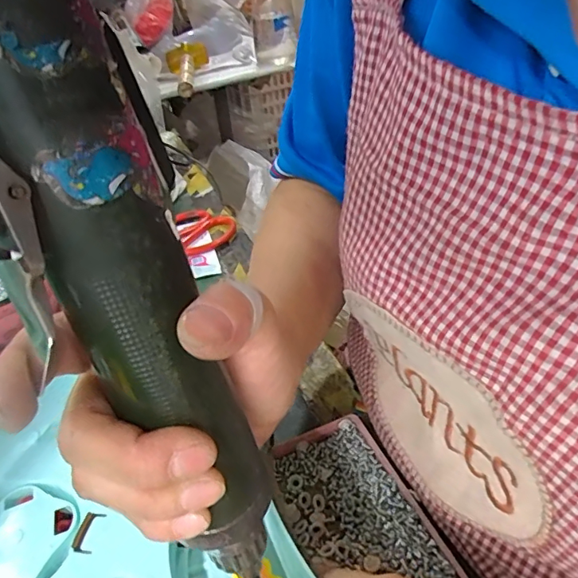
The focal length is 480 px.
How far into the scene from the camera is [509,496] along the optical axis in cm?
19.5

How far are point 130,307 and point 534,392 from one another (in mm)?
128

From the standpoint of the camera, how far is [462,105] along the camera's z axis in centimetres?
15.9

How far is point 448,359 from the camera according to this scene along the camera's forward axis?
18.6cm

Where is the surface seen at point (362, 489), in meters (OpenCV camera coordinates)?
(0.047, 0.129, 0.316)

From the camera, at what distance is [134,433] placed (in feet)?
0.487

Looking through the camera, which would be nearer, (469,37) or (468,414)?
(469,37)

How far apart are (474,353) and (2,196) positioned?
0.500 ft

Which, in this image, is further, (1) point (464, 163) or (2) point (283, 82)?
(2) point (283, 82)

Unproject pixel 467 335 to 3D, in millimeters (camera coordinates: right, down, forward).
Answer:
(62, 16, 173)

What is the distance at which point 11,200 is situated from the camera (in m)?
0.114

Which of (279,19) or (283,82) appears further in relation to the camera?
(283,82)

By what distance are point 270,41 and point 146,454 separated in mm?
1053

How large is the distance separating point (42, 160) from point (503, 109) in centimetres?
13.0

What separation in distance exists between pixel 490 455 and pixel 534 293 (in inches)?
2.99

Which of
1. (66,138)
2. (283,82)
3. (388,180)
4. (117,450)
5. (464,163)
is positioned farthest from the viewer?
(283,82)

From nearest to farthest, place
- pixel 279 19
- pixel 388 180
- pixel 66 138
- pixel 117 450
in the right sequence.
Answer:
pixel 66 138
pixel 117 450
pixel 388 180
pixel 279 19

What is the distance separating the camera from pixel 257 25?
99.6 centimetres

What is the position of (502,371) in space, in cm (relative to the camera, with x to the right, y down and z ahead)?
(7.1, 2.8, 16.7)

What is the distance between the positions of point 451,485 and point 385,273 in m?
0.104

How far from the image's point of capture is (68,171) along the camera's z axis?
0.387ft

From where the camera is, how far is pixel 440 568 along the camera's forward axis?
0.885 feet

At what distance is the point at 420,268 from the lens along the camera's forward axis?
189 mm
